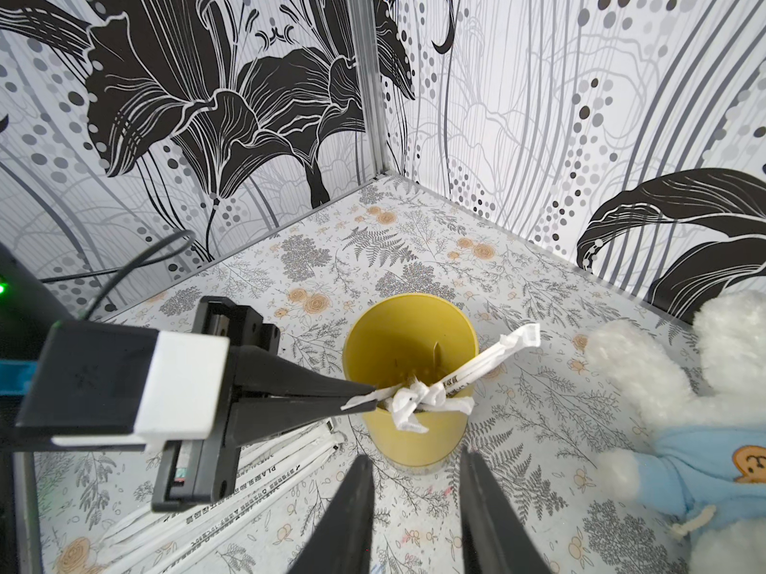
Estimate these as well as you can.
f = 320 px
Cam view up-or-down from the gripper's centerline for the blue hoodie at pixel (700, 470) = down
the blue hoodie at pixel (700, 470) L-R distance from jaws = 9.6 inches right
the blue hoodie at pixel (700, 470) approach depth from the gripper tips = 4.8 inches
